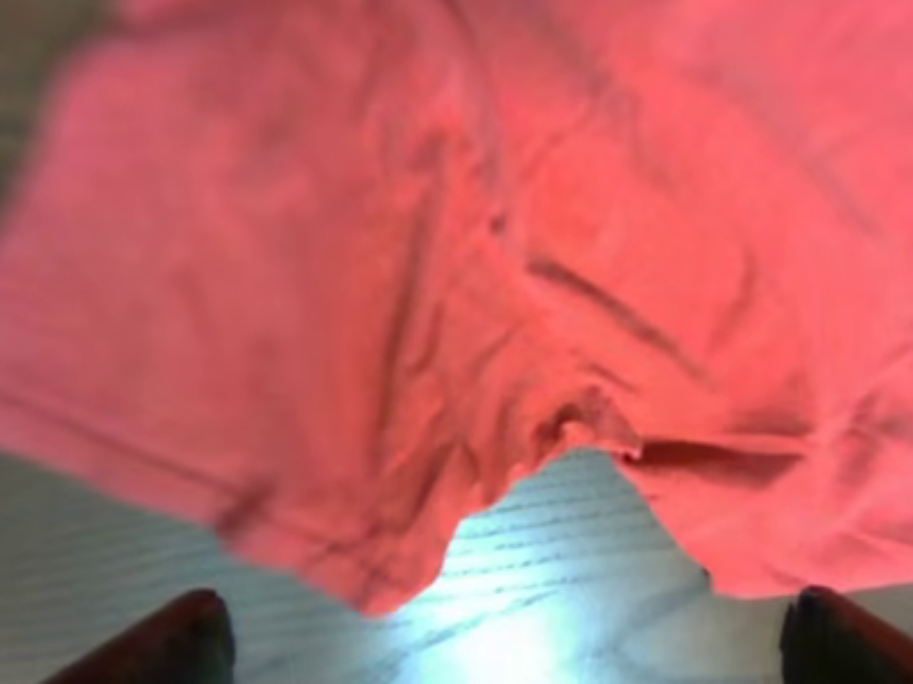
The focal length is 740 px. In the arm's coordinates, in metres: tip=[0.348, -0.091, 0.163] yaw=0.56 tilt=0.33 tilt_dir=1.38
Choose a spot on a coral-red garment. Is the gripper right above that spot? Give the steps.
Coral-red garment: pixel (748, 220)
Going straight down, the gripper lands at: (397, 364)
Gap right in the image ≈ 0.130 m
Gap up in the image ≈ 0.049 m
Image right, in the arm's axes = (cos(yaw), sin(yaw)) = (cos(0.56), sin(0.56)) = (0.847, 0.531)
Image up, in the arm's axes = (-sin(yaw), cos(yaw)) = (-0.531, 0.847)
Move = gap right × image right + gap up × image up = 0.130 × (0.847, 0.531) + 0.049 × (-0.531, 0.847) = (0.084, 0.111) m
New position = tip + move = (0.348, -0.091) + (0.084, 0.111) = (0.432, 0.020) m
Distance to move = √(0.084² + 0.111²) = 0.139 m
Lined up (within 0.02 m)? 0.139 ≥ 0.02, so no
